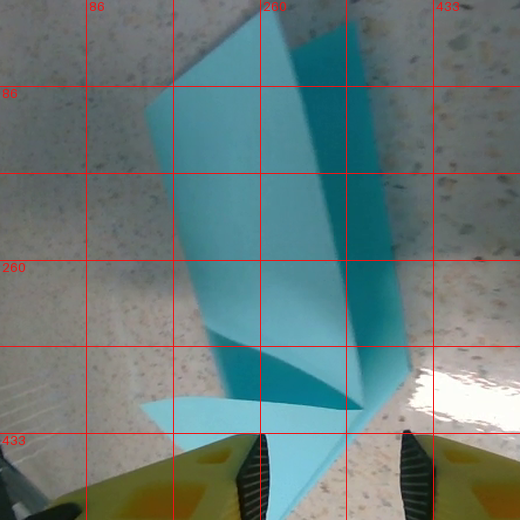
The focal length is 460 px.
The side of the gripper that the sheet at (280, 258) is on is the left.
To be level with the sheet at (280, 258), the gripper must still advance 8.0 cm.
